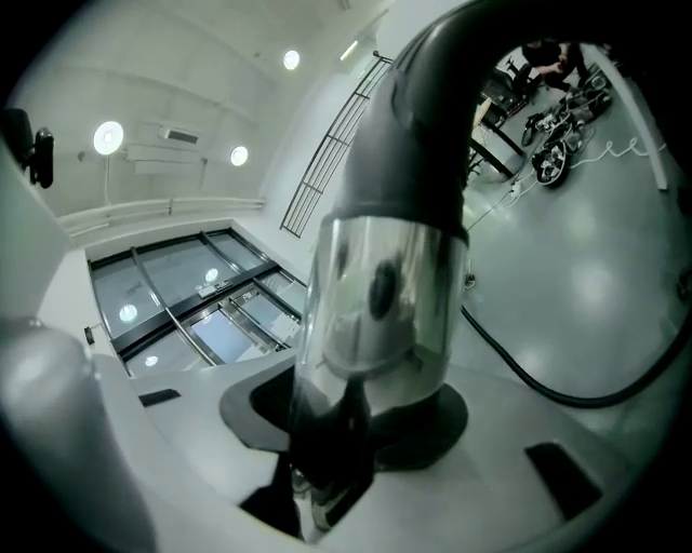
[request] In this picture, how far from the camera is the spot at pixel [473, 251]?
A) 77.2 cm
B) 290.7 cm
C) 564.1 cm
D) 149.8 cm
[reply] D
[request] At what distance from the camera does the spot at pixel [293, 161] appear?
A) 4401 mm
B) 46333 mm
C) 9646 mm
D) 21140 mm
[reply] A
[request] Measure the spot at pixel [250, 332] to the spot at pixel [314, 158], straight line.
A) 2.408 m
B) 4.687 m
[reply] B
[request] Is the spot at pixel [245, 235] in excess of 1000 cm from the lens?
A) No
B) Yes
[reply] A
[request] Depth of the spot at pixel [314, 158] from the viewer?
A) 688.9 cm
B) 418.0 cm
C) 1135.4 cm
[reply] B
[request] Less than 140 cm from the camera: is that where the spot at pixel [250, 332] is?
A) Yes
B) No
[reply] B
